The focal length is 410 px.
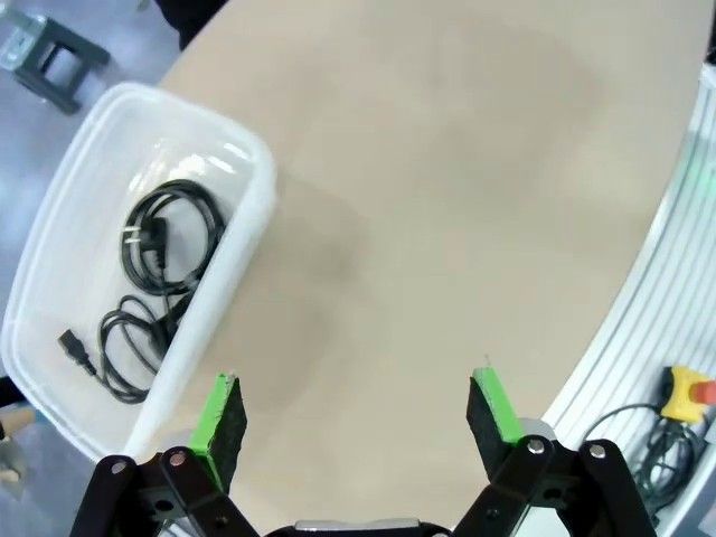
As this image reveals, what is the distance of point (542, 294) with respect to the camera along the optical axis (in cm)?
39.4

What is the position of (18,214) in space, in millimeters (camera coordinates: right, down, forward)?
(-1596, -290, 1419)

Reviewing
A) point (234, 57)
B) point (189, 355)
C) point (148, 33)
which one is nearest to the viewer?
point (189, 355)

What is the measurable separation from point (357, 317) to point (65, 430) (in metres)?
0.321

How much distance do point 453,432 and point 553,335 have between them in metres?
0.147

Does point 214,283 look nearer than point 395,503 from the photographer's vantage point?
Yes

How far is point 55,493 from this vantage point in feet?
4.286

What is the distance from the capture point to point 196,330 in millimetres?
325

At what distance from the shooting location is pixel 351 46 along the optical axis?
1.376ft

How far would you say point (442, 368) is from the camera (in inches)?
15.67

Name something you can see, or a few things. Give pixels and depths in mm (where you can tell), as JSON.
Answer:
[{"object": "red emergency button", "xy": [689, 389], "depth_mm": 453}, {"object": "bin", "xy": [251, 185]}]

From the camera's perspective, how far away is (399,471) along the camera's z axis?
395 millimetres

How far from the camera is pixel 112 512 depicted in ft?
0.217

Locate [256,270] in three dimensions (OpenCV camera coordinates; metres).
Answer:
(-0.105, -0.006, 0.416)

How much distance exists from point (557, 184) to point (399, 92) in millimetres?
200

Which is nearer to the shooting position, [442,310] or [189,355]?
[189,355]

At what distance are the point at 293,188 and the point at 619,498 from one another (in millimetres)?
397

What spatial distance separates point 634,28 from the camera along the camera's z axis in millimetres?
396
